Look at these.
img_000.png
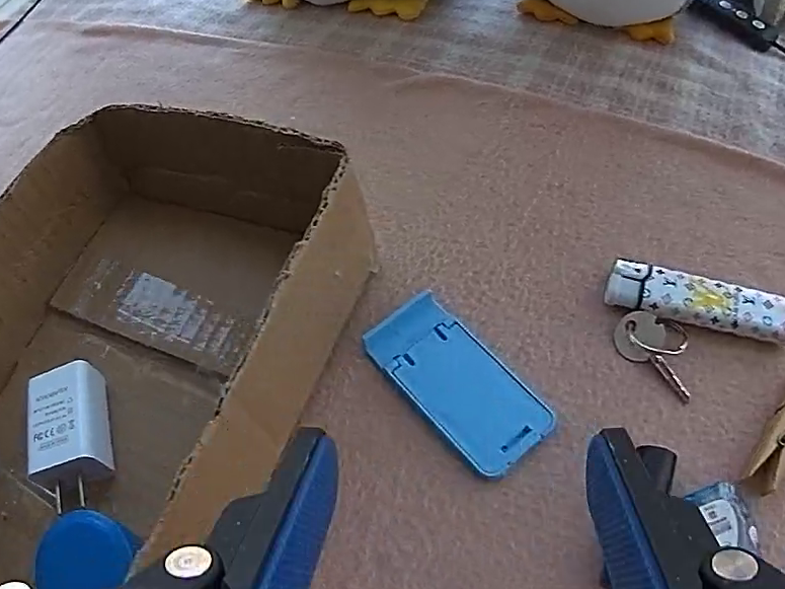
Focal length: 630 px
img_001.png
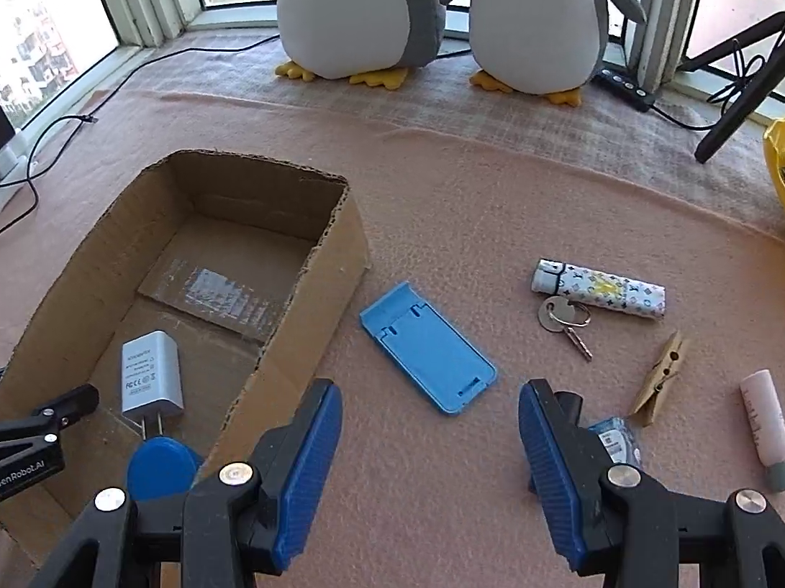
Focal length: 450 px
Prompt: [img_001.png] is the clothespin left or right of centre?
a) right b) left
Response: a

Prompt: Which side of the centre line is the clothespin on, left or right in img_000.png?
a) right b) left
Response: a

